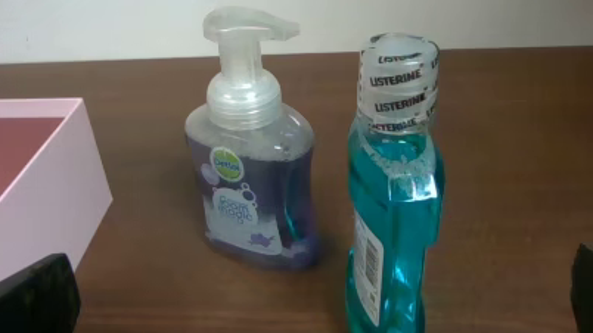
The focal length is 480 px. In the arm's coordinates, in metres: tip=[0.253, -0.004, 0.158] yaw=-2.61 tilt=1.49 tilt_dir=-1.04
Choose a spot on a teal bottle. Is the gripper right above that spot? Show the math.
Teal bottle: pixel (396, 165)
Going straight down, the gripper lands: below the picture
Gap right in the picture ~ 0.035 m
Gap up in the picture ~ 0.089 m
Picture right, in the arm's axes = (cos(yaw), sin(yaw)) = (cos(-2.61), sin(-2.61)) = (-0.862, -0.507)
Picture up, in the arm's axes = (-sin(yaw), cos(yaw)) = (0.507, -0.862)
Move = gap right * picture right + gap up * picture up = 0.035 * (-0.862, -0.507) + 0.089 * (0.507, -0.862) = (0.015, -0.094) m
New position = tip + move = (0.253, -0.004) + (0.015, -0.094) = (0.268, -0.098) m
Length of the move = sqrt(0.015**2 + (-0.094)**2) = 0.095 m
Lined up (within 0.02 m)? 0.095 >= 0.02, so no
